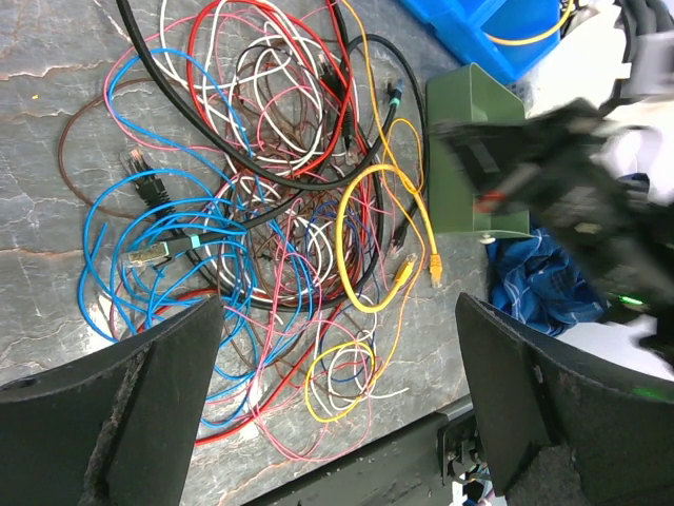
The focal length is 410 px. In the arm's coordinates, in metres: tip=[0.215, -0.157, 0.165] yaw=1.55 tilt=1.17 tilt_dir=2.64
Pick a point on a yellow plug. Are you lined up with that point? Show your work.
Yellow plug: at (405, 269)
Where the gripper would land if it went straight down: (160, 298)
Offset right in the image ≈ 0.264 m
Offset up in the image ≈ 0.025 m
Image right, in the arm's axes = (cos(yaw), sin(yaw)) = (cos(1.55), sin(1.55)) = (0.021, 1.000)
Image up, in the arm's axes = (-sin(yaw), cos(yaw)) = (-1.000, 0.021)
Move = offset right * image right + offset up * image up = 0.264 * (0.021, 1.000) + 0.025 * (-1.000, 0.021) = (-0.019, 0.265) m
New position = tip + move = (0.215, -0.157) + (-0.019, 0.265) = (0.196, 0.108) m
Distance to move = sqrt((-0.019)^2 + 0.265^2) = 0.266 m
Lined up (within 0.02 m)? 0.266 >= 0.02, so no
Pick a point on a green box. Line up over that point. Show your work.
Green box: at (464, 95)
Where the gripper would land if it went straight down: (160, 298)
Offset right in the image ≈ 0.318 m
Offset up in the image ≈ 0.224 m
Image right, in the arm's axes = (cos(yaw), sin(yaw)) = (cos(1.55), sin(1.55)) = (0.021, 1.000)
Image up, in the arm's axes = (-sin(yaw), cos(yaw)) = (-1.000, 0.021)
Move = offset right * image right + offset up * image up = 0.318 * (0.021, 1.000) + 0.224 * (-1.000, 0.021) = (-0.217, 0.323) m
New position = tip + move = (0.215, -0.157) + (-0.217, 0.323) = (-0.002, 0.166) m
Distance to move = sqrt((-0.217)^2 + 0.323^2) = 0.389 m
Already lined up (within 0.02 m)? 0.389 >= 0.02, so no
